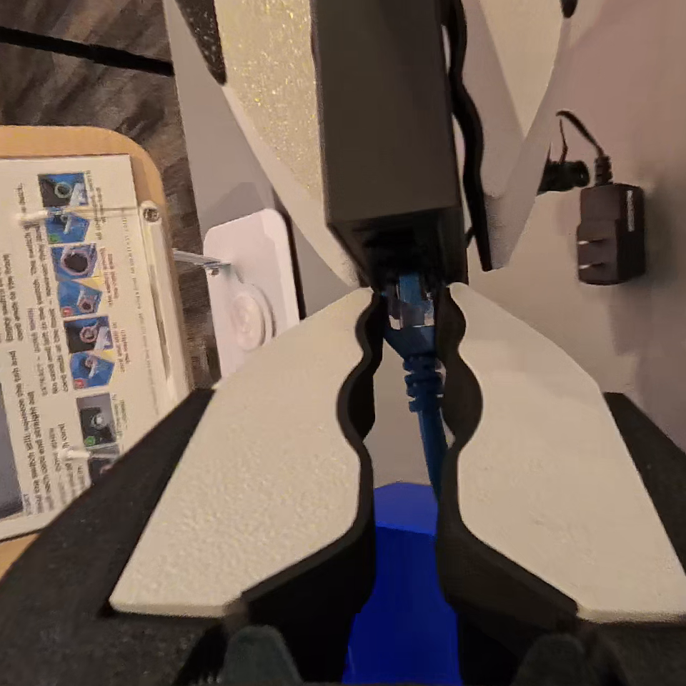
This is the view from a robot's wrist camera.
From where the picture was taken, point (x=574, y=336) is about 14.3 inches away.
Measured in 3D, the distance from point (x=526, y=151) to point (x=309, y=572) is 3.9 inches.
The camera sees point (x=309, y=572) at a depth of 2.7 inches.
Point (x=27, y=391) lies at roughly 18.5 inches from the camera.
Between point (x=146, y=512) and point (x=374, y=464), the one that lies farther from the camera is point (x=374, y=464).
